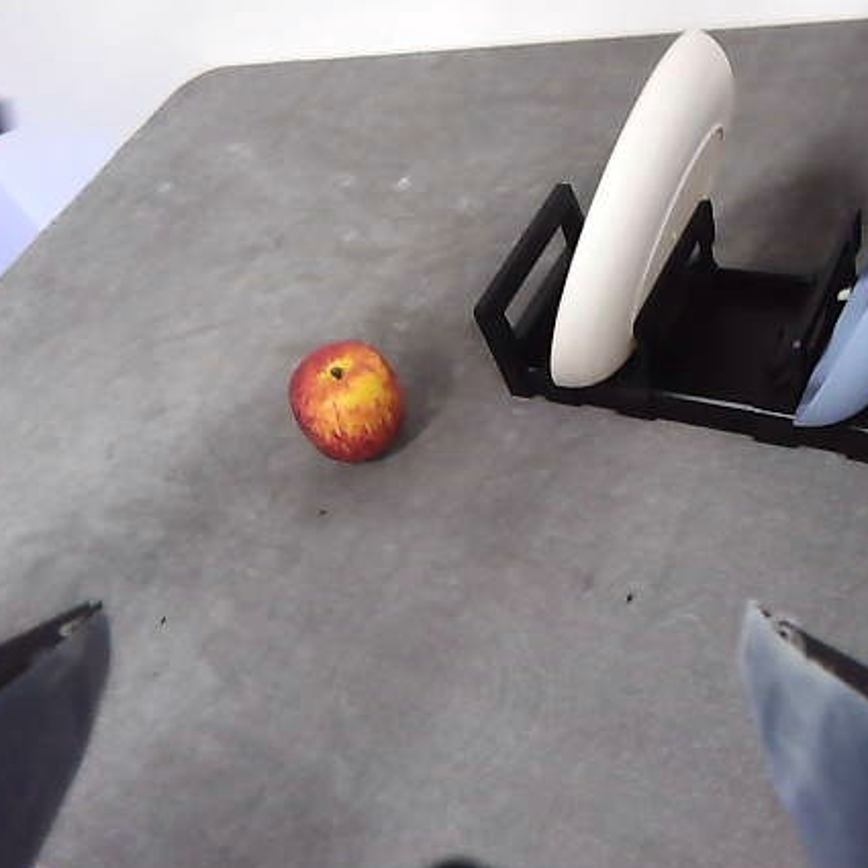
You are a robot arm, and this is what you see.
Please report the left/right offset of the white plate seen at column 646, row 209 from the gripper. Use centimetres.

right 9.2 centimeters

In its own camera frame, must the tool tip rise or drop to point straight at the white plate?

up

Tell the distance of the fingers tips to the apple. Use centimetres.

44.1 centimeters

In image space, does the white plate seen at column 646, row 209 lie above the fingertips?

yes

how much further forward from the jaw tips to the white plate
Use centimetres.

31.8 centimeters

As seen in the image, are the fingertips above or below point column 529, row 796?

above

